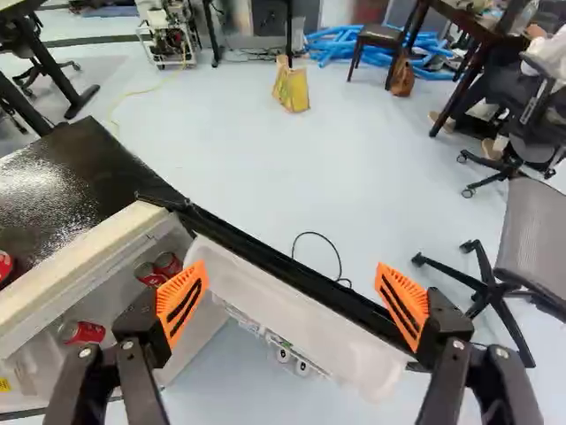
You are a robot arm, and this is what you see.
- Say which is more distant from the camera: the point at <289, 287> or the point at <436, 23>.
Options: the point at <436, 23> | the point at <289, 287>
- the point at <436, 23>
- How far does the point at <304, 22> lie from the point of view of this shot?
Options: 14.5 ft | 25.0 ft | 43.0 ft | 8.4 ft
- 8.4 ft
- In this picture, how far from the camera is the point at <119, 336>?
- 0.3 ft
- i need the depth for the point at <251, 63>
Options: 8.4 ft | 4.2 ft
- 8.4 ft
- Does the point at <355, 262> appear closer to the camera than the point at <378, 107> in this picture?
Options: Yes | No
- Yes
